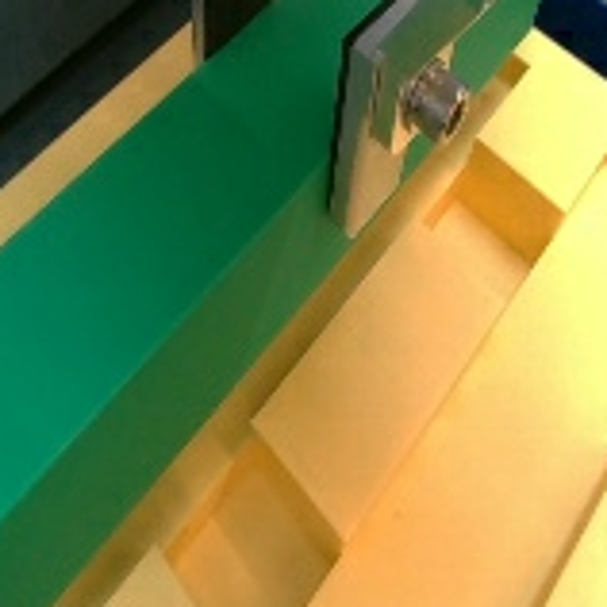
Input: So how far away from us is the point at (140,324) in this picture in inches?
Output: About 4.3 inches.
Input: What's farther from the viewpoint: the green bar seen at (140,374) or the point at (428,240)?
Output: The point at (428,240) is deeper.
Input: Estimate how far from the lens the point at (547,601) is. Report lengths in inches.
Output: The point at (547,601) sits about 5.8 inches away.
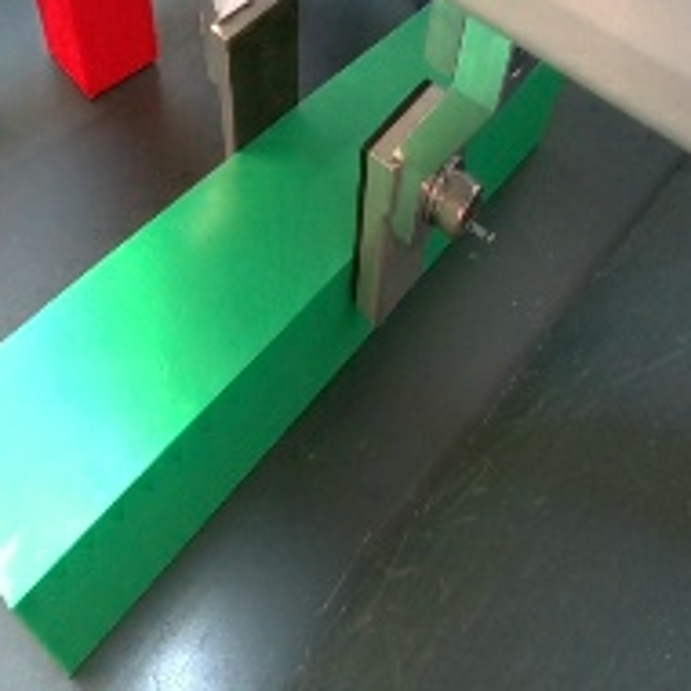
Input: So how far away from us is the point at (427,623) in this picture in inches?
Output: About 4.4 inches.
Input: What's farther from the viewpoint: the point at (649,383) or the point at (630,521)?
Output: The point at (649,383) is deeper.
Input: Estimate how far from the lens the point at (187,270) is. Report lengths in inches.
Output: The point at (187,270) sits about 5.1 inches away.
